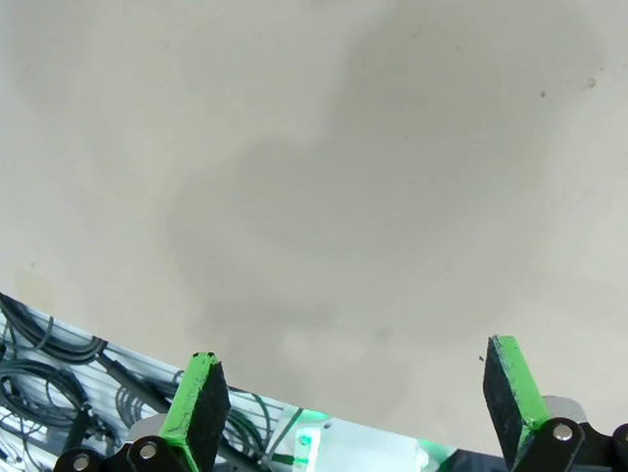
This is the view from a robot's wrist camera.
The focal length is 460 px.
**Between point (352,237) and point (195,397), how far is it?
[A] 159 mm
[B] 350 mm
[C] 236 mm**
[A] 159 mm

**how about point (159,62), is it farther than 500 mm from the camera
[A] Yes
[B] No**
[B] No

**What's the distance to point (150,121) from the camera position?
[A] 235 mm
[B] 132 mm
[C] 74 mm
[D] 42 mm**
[A] 235 mm

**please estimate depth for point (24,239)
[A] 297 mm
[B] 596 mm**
[A] 297 mm

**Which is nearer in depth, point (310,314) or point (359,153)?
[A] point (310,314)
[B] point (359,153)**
[B] point (359,153)

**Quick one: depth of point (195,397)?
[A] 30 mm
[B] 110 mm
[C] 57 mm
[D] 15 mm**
[B] 110 mm

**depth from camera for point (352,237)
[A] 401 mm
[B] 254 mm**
[B] 254 mm

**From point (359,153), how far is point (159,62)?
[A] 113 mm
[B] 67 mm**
[A] 113 mm

